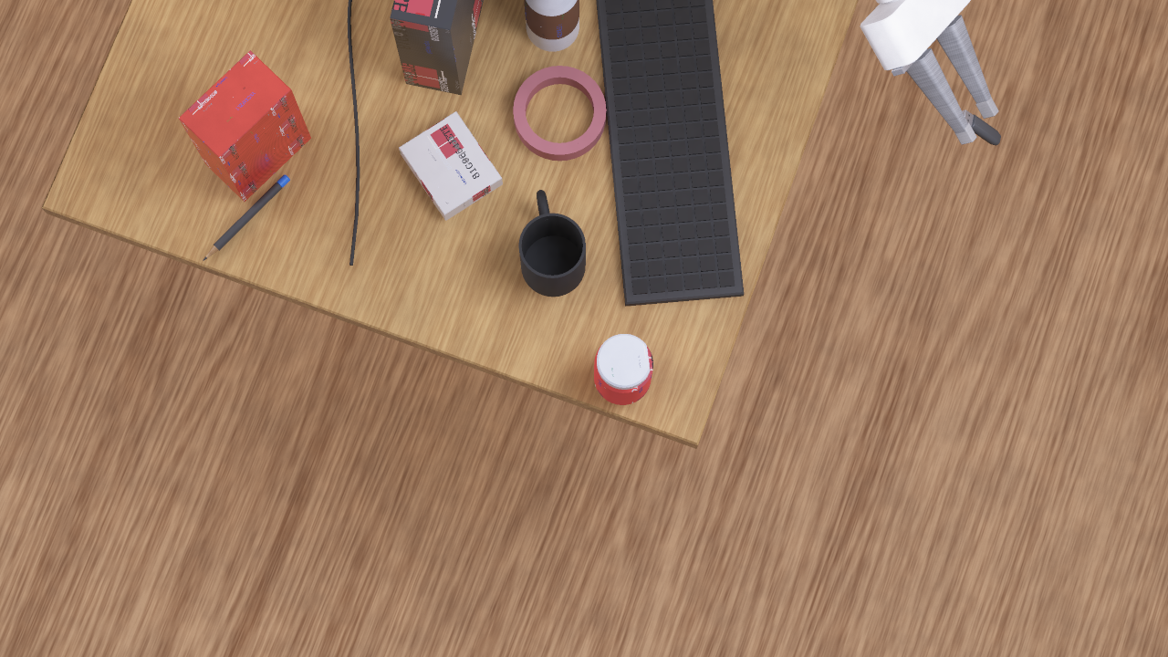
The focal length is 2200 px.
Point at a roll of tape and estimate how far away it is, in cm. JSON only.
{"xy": [554, 78], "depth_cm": 244.3}
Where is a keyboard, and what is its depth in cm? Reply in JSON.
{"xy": [669, 151], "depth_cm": 243.2}
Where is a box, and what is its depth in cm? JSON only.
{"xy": [451, 165], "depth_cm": 241.5}
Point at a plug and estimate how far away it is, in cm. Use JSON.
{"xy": [983, 129], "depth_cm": 206.4}
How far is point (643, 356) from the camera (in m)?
2.30
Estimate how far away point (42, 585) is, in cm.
306.0
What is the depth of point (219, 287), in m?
3.15
